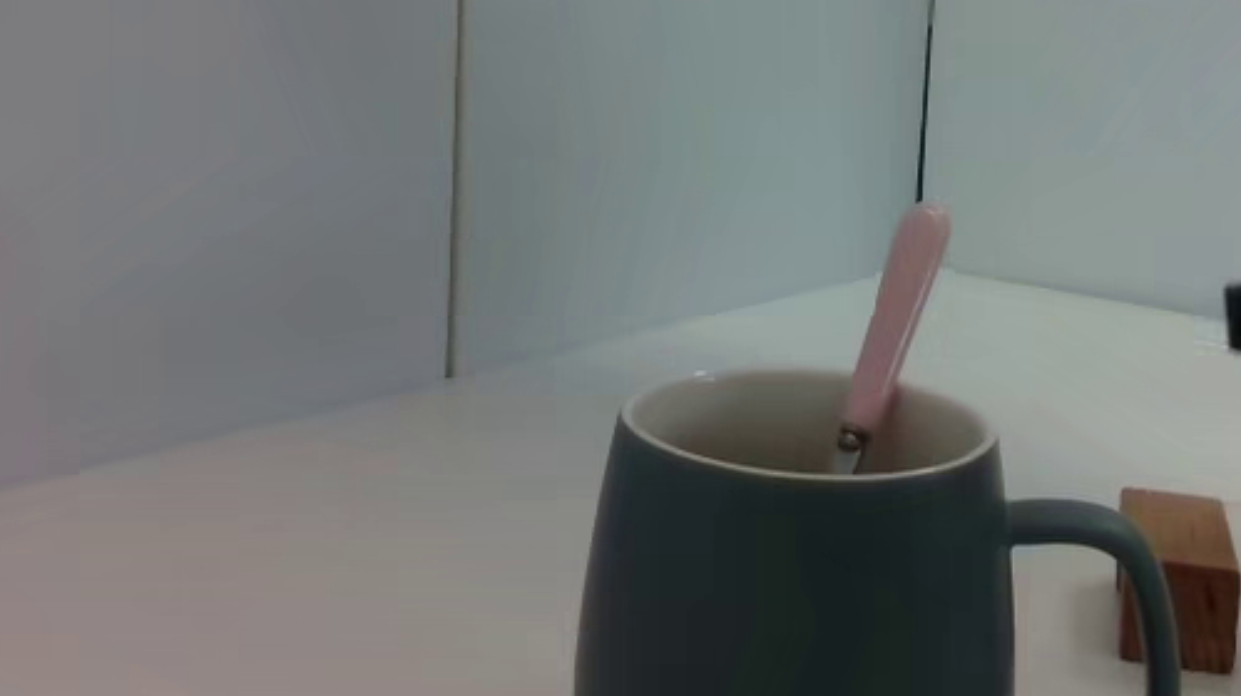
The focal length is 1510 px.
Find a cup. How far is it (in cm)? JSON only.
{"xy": [762, 582], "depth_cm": 27.0}
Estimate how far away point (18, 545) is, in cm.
48.7
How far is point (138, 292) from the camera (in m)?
0.568
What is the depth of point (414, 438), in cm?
61.5
